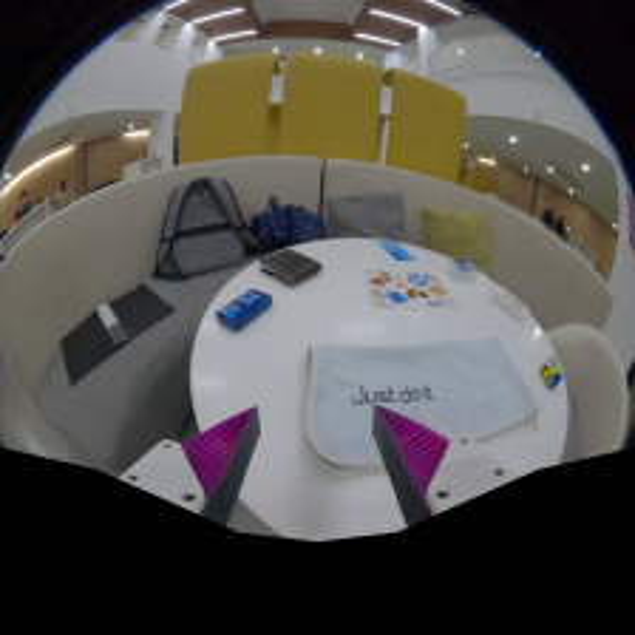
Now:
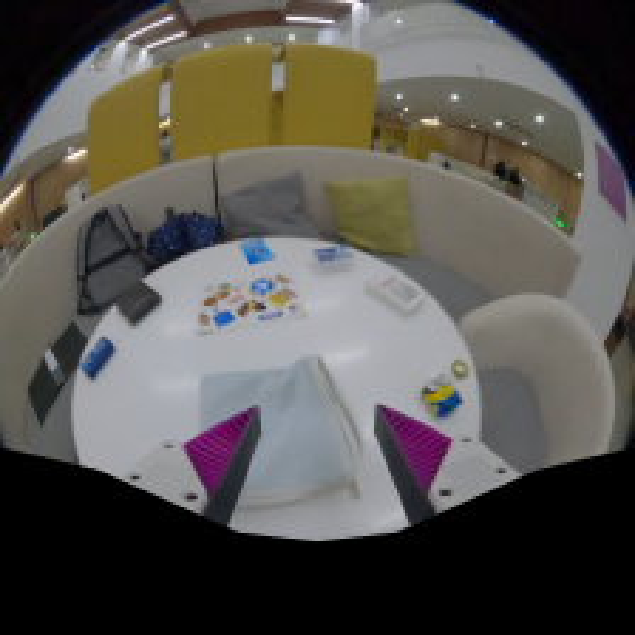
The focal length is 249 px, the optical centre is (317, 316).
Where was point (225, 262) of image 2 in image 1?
[369, 253]
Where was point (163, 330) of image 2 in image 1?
[334, 296]
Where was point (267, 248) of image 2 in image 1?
[405, 251]
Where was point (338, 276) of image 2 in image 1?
[469, 285]
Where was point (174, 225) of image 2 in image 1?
[283, 213]
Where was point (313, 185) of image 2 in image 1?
[411, 207]
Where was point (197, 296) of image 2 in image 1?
[359, 274]
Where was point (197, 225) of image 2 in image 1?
[303, 219]
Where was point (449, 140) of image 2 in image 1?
[503, 181]
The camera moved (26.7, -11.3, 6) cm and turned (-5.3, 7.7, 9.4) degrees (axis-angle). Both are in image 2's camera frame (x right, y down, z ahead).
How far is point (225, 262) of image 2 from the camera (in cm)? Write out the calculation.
Match in image 1: (369, 253)
Lens distortion: too large to triangulate
Depth ≈ 60.3 cm
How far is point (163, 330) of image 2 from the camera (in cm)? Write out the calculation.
Match in image 1: (334, 296)
Lens distortion: too large to triangulate
Depth ≈ 42.8 cm
